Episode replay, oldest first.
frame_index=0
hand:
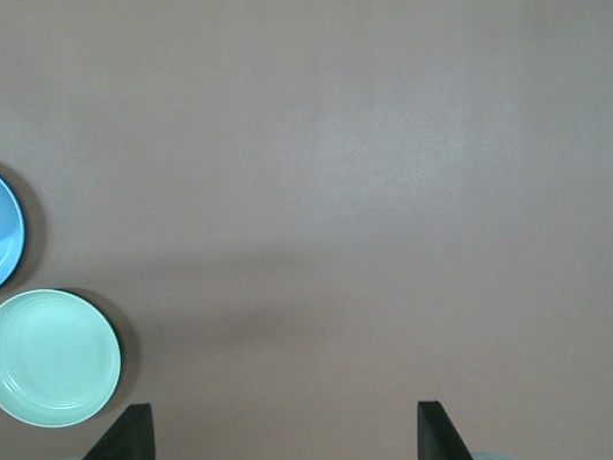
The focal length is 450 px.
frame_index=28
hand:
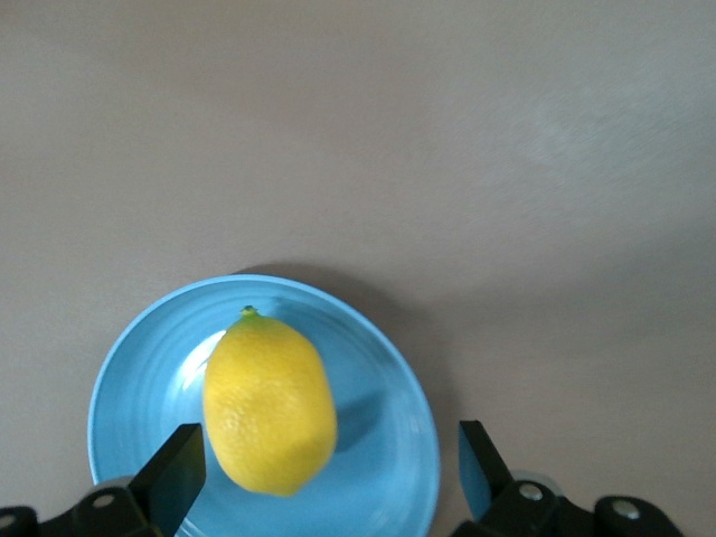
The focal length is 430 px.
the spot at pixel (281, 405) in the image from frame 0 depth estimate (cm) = 64.2
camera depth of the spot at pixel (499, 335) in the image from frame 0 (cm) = 62.5
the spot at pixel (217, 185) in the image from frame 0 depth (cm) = 61.8
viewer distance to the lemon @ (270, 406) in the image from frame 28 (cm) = 18.8
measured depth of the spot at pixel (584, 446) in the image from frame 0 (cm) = 63.6
